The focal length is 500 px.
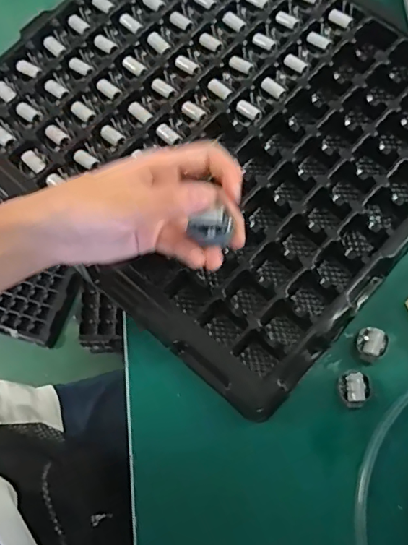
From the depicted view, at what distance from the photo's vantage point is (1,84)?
18.96 inches

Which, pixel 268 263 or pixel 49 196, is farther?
pixel 268 263

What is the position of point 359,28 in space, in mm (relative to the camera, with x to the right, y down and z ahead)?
(143, -221, 468)

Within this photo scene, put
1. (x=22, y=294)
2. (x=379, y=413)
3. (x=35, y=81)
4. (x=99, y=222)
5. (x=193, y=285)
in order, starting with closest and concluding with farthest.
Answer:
1. (x=99, y=222)
2. (x=379, y=413)
3. (x=193, y=285)
4. (x=35, y=81)
5. (x=22, y=294)

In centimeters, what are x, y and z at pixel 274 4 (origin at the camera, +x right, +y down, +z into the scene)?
(6.8, -25.2, 49.3)

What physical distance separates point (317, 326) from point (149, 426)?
0.16m

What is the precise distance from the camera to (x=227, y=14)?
48.7 centimetres

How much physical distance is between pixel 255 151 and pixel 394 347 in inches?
8.07

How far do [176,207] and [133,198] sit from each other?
1.05 inches

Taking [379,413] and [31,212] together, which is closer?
[31,212]

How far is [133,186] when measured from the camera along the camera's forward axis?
1.009 feet

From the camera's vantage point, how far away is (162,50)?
0.49 metres

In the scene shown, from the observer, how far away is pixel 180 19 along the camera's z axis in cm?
49.4

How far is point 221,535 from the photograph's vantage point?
37.9cm

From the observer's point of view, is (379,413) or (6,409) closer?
(379,413)

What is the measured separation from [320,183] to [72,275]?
93.4 centimetres

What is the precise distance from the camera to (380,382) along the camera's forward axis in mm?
376

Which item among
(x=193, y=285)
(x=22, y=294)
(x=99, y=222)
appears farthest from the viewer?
(x=22, y=294)

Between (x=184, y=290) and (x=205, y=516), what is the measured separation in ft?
0.61

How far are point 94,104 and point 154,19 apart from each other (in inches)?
3.97

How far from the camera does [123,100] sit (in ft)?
1.52

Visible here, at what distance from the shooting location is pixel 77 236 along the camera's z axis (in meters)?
0.32

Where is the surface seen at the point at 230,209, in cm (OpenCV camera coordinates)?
(1.8, -3.8, 31.7)
